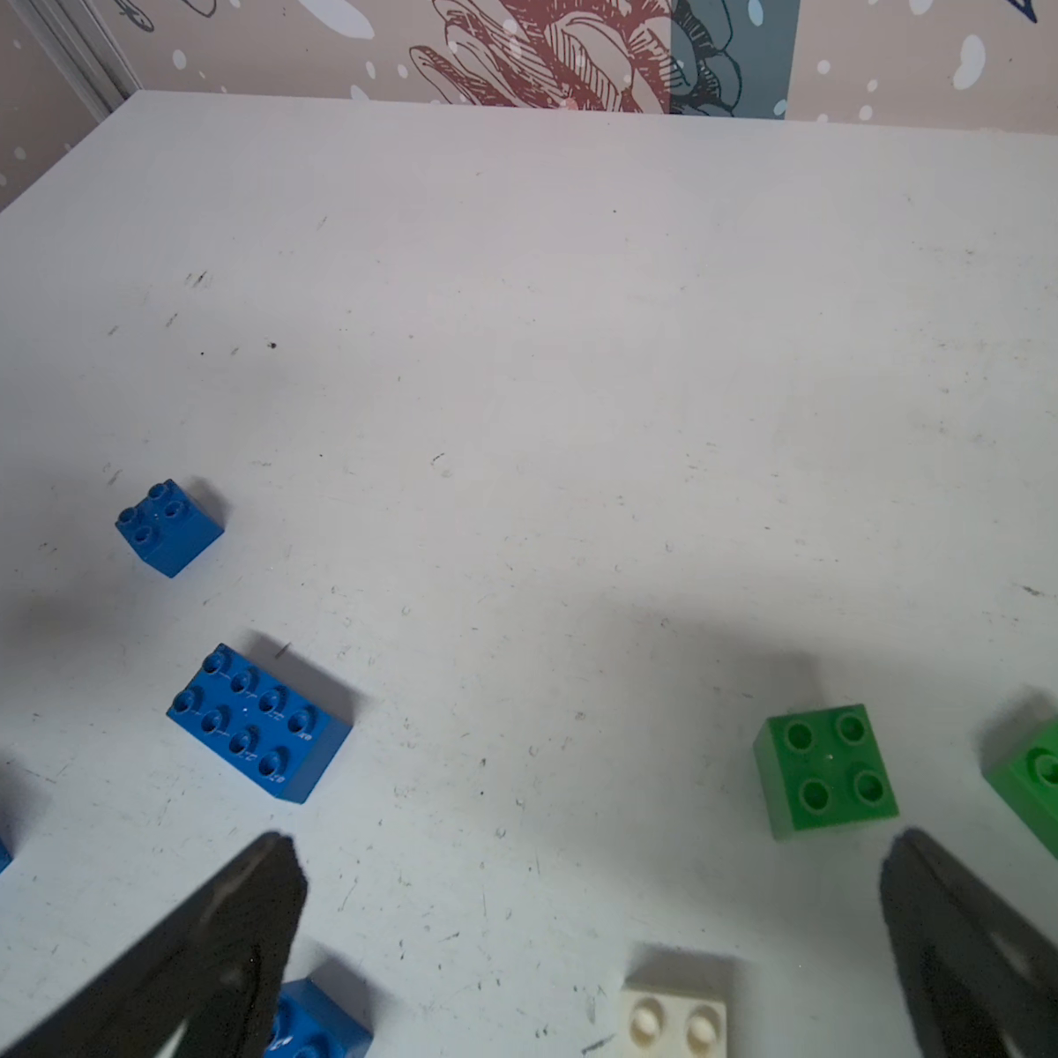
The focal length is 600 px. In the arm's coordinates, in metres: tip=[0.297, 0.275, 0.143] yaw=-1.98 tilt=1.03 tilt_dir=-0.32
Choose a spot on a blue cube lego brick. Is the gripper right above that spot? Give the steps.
Blue cube lego brick: pixel (323, 1023)
Going straight down, the gripper lands at: (644, 897)
Error right in the image ≈ -0.101 m
Error up in the image ≈ -0.034 m
Image right, in the arm's axes = (cos(yaw), sin(yaw)) = (cos(-1.98), sin(-1.98)) = (-0.398, -0.917)
Image up, in the arm's axes = (-sin(yaw), cos(yaw)) = (0.917, -0.398)
Move = error right × image right + error up × image up = -0.101 × (-0.398, -0.917) + (-0.034) × (0.917, -0.398) = (0.009, 0.106) m
Goal = tip + move = (0.297, 0.275) + (0.009, 0.106) = (0.306, 0.381) m
Length of the move = √(0.009² + 0.106²) = 0.106 m
Lined up (within 0.02 m)? 0.106 ≥ 0.02, so no
